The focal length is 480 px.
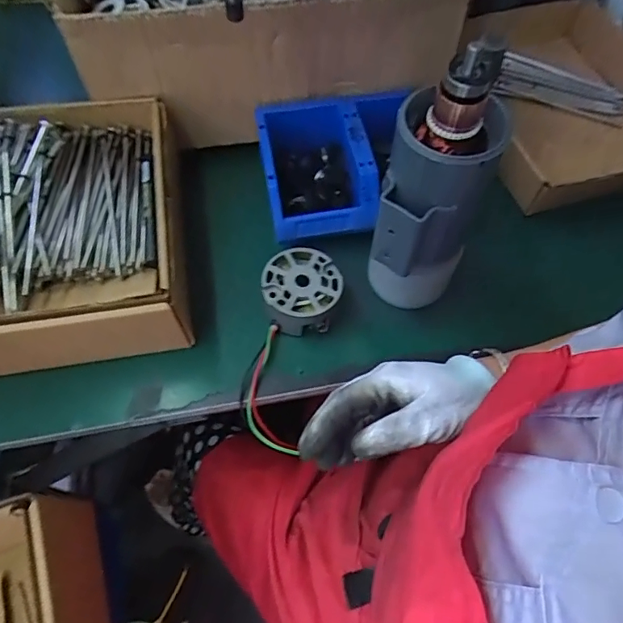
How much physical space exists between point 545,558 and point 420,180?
0.254 meters

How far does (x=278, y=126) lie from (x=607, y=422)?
0.447 meters

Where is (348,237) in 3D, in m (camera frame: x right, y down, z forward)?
(0.040, -0.081, 0.530)

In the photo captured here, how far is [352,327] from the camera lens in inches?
20.24

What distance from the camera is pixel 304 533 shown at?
493 millimetres

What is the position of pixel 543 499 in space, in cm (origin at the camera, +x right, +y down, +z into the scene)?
(11.1, 9.0, 23.1)

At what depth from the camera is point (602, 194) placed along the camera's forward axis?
58.9cm

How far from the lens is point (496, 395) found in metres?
0.319

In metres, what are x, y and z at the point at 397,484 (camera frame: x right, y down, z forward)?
(0.076, 0.153, 0.428)

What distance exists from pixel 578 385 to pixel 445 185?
0.172 metres

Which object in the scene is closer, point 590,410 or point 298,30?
point 590,410

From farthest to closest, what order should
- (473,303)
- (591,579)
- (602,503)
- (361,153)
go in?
(473,303) > (361,153) > (602,503) > (591,579)

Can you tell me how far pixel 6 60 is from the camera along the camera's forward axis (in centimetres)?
58.9

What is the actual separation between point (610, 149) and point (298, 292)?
50.7 centimetres

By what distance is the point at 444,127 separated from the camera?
1.111 feet

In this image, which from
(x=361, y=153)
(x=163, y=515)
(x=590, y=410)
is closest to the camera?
(x=590, y=410)

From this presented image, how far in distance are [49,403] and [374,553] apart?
332mm

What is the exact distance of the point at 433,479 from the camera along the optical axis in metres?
0.277

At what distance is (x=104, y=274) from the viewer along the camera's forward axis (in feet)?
1.497

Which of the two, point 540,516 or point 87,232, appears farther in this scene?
point 87,232

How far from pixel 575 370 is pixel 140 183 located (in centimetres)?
42.4

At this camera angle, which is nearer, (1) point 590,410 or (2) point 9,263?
(1) point 590,410

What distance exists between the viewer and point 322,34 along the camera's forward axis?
531 millimetres
